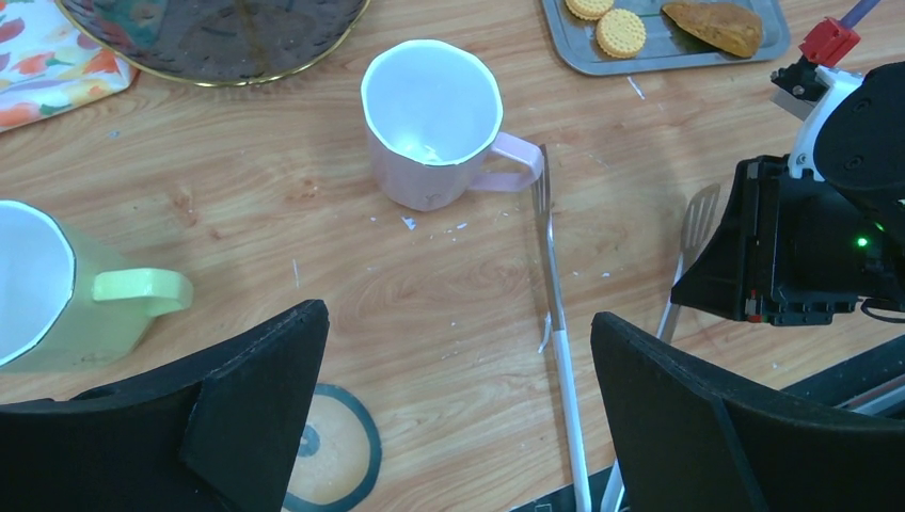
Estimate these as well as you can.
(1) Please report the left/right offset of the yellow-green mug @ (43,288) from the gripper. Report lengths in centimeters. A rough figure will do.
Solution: left: 26
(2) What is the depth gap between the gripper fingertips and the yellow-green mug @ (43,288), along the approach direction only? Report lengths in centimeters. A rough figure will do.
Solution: 8
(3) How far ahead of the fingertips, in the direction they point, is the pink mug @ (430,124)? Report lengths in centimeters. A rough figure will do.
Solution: 22
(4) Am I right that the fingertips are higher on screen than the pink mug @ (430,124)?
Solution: no
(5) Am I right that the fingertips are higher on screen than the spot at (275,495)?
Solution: yes
